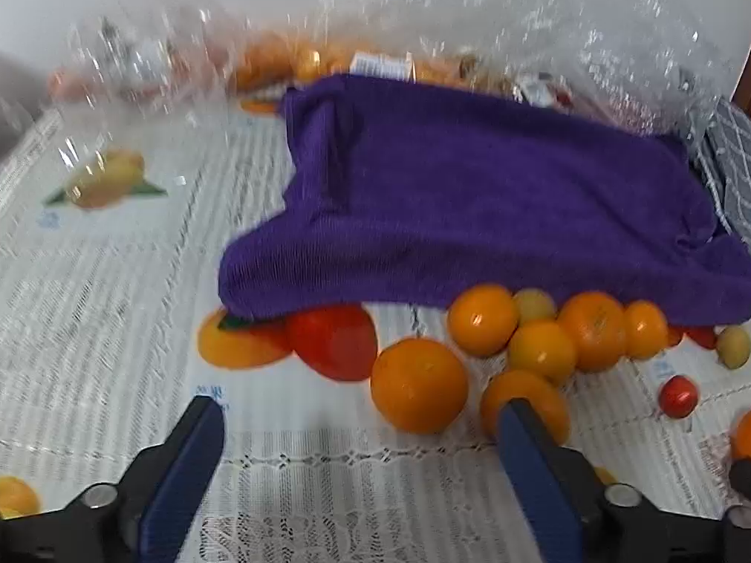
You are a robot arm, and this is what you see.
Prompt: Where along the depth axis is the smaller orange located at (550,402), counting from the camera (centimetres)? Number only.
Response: 17.2

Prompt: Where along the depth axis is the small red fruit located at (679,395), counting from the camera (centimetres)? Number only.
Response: 19.1

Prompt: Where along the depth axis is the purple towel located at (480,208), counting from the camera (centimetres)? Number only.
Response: 29.5

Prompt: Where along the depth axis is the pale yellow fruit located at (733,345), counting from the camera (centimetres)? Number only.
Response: 22.2

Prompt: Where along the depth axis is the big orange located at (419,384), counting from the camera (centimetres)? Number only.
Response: 17.1

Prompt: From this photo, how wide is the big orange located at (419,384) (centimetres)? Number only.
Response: 4.0

